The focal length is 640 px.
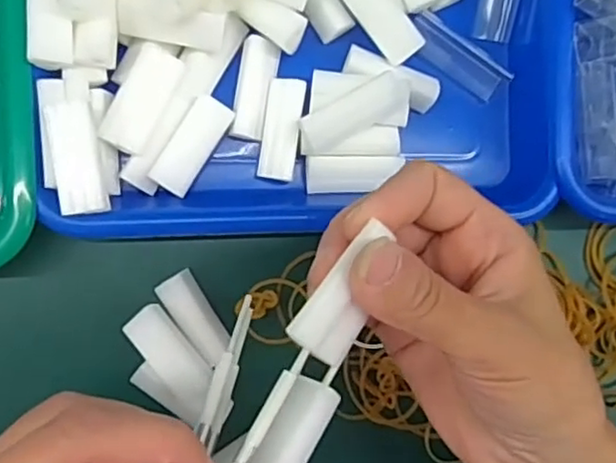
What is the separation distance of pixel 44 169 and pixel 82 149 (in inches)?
0.86

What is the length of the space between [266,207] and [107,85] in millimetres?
88

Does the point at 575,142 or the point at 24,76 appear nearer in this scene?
the point at 24,76

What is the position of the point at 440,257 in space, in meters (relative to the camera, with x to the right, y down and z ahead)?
(0.048, 0.009, 0.229)

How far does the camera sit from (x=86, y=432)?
174mm

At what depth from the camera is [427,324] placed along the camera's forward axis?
195 mm

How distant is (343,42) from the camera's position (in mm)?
302

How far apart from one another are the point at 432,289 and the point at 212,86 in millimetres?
151

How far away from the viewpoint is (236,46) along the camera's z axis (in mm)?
294

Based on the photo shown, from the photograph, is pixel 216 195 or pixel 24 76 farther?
pixel 216 195

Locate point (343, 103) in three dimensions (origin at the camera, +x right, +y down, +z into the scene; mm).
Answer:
(16, -55, 275)

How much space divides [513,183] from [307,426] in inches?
6.94

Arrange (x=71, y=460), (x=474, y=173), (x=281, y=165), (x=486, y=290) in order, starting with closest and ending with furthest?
1. (x=71, y=460)
2. (x=486, y=290)
3. (x=281, y=165)
4. (x=474, y=173)

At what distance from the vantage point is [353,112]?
277mm

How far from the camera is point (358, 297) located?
0.195m

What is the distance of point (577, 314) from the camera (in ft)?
1.047

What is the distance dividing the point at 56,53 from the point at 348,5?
12.8 centimetres

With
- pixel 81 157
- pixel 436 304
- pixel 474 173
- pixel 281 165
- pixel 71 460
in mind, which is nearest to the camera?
pixel 71 460

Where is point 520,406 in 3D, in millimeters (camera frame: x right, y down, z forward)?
(68, 56, 202)

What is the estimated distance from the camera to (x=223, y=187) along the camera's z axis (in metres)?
0.301

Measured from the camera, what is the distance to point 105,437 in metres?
0.176

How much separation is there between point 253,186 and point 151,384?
0.102 meters

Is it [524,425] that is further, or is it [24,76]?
[24,76]
